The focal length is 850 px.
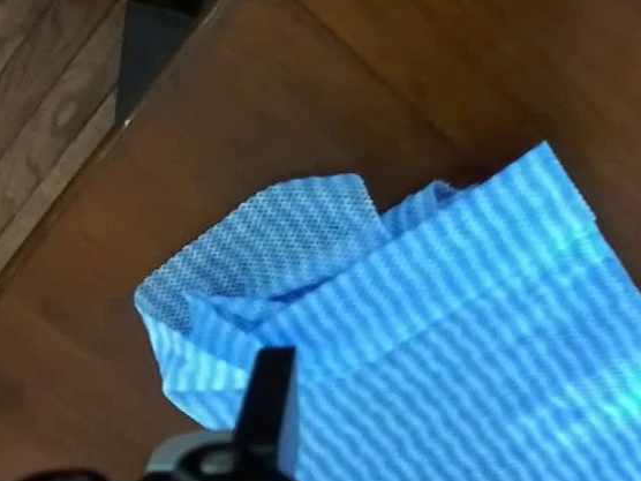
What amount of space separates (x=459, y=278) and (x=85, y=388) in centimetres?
14.5

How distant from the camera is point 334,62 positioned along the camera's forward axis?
0.267 metres

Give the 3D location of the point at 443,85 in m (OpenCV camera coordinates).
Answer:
(0.039, -0.048, 0.265)

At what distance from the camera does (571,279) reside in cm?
26.3

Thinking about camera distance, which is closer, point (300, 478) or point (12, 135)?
point (300, 478)

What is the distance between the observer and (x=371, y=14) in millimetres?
262

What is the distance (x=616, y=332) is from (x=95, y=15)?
37.21 inches

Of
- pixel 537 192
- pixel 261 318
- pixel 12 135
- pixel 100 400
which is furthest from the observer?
pixel 12 135

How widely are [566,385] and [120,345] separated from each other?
157 mm

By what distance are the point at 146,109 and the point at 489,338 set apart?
0.134 meters

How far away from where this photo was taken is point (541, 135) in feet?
0.872

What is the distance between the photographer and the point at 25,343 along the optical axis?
0.311 meters

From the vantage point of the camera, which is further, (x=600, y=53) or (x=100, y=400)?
(x=100, y=400)

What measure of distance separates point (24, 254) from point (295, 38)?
0.122 meters

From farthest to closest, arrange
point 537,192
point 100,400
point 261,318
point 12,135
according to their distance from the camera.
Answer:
point 12,135
point 100,400
point 261,318
point 537,192

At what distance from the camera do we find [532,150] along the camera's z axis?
0.267 metres

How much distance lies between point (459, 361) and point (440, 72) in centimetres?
9.4

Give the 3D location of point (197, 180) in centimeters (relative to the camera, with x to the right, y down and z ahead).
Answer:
(-4.0, -2.0, 28.4)

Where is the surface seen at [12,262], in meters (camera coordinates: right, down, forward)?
(-0.108, 0.008, 0.306)

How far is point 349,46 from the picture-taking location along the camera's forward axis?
26.5cm

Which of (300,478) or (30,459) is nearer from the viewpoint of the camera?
(300,478)

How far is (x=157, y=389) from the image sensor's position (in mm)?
311

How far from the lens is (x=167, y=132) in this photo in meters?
0.281
